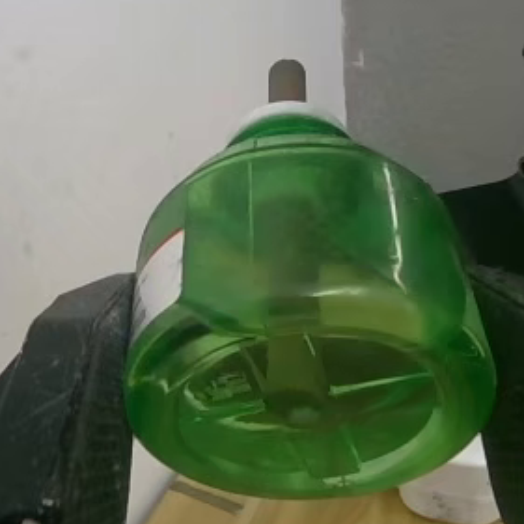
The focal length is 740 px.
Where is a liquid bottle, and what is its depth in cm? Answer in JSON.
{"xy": [299, 329], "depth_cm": 7.3}
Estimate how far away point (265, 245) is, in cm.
7.7
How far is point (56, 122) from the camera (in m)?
0.319
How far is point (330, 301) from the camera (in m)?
0.072
